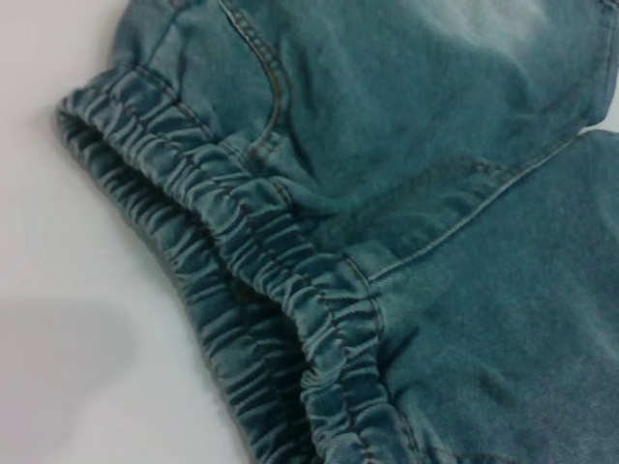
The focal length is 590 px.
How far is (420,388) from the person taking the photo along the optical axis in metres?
0.257

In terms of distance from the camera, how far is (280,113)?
0.973 ft

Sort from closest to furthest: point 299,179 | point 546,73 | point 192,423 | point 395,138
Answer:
point 192,423 → point 299,179 → point 395,138 → point 546,73

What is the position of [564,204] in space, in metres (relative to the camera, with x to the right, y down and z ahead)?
(0.159, -0.019, 0.362)

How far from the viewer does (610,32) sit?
0.495m

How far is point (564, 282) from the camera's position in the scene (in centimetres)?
33.1

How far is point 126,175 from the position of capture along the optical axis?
24.2 cm

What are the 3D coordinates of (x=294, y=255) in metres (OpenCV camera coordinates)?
(-0.004, 0.009, 0.249)

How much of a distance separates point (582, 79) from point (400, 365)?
296 mm

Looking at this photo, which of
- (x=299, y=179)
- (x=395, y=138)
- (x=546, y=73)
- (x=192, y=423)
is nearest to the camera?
(x=192, y=423)

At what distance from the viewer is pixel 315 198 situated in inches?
10.40

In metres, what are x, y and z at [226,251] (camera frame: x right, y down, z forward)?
(-0.030, 0.007, 0.234)

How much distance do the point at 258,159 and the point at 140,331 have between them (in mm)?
93

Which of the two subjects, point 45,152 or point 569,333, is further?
point 569,333

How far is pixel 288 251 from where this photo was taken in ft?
0.816

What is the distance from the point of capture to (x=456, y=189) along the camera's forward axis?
324 millimetres

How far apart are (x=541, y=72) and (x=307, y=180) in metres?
0.246

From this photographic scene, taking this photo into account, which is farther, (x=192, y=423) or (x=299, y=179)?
(x=299, y=179)

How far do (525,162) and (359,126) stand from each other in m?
0.118

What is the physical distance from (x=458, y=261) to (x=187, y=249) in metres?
0.141

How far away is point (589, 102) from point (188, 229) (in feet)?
1.028

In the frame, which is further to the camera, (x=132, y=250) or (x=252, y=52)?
(x=252, y=52)

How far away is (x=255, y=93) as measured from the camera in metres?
0.297
